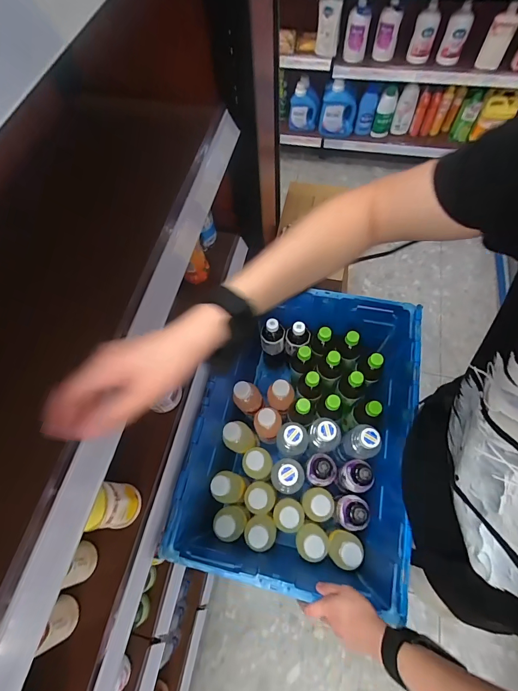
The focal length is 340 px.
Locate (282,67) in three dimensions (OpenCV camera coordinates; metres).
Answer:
(0.103, -1.230, 1.519)

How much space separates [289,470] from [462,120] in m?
1.865

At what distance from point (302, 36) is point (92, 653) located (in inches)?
80.46

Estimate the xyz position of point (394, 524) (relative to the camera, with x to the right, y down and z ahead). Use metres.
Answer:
(0.274, 0.361, 0.691)

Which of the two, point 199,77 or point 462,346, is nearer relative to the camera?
point 199,77

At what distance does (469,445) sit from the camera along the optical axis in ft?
1.168

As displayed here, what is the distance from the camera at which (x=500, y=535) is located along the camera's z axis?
0.342 meters

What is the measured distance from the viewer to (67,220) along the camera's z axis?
0.877m

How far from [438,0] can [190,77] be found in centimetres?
147.5

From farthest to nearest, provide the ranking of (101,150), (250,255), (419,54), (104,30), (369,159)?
(369,159) > (419,54) > (250,255) > (101,150) > (104,30)

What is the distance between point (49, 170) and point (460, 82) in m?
1.751

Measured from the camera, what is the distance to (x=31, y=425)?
1047 mm

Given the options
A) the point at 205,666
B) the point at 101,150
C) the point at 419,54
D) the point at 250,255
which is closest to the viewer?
the point at 101,150

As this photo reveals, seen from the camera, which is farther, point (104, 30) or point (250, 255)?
point (250, 255)

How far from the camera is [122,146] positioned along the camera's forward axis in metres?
0.700

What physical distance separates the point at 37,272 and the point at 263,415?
2.480ft

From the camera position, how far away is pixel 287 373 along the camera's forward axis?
102.2cm

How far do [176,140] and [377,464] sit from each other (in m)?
0.774

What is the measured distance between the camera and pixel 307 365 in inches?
34.47

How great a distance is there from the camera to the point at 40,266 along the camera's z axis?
953 mm

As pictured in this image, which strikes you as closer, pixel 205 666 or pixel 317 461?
pixel 317 461

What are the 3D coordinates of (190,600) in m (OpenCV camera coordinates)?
(-0.202, 0.751, 1.008)

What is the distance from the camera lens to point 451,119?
5.561 ft
